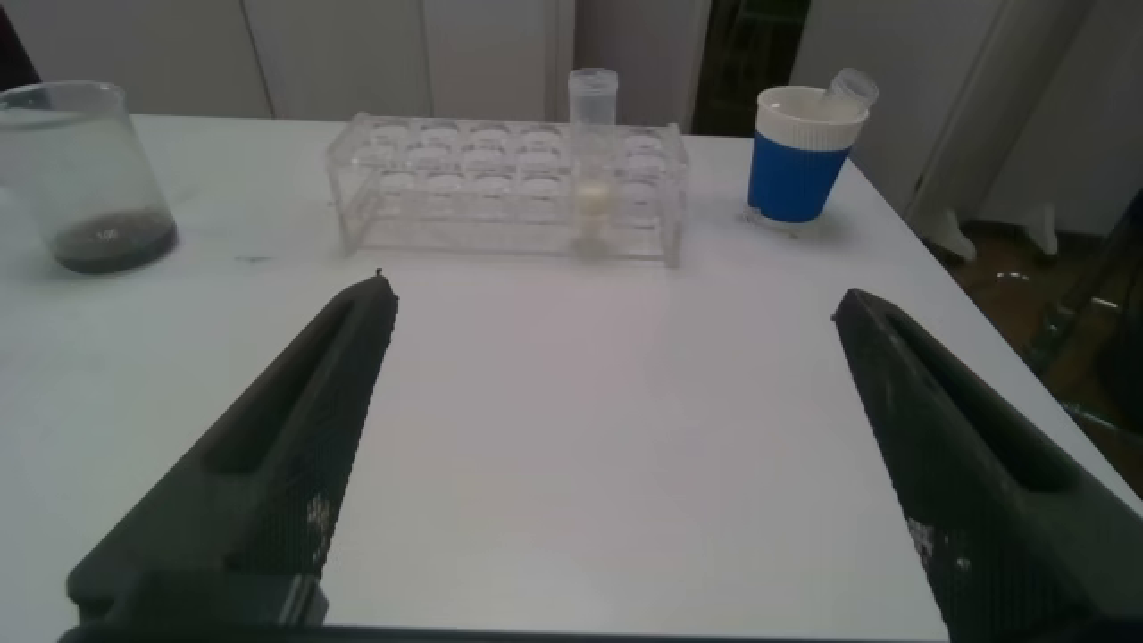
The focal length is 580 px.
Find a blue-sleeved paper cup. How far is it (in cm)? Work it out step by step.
Position in the image: (804, 134)
Opposite edges: (762, 216), (820, 89)
Apparent span = √((820 - 762)² + (216 - 89)²) = 140 px
True span ≈ 10.3 cm
Depth = focal length · true span / apparent span = 580 · 10.3 / 140 = 42.7 cm
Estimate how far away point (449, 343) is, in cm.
34.5
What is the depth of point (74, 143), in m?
0.336
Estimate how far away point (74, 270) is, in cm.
38.6
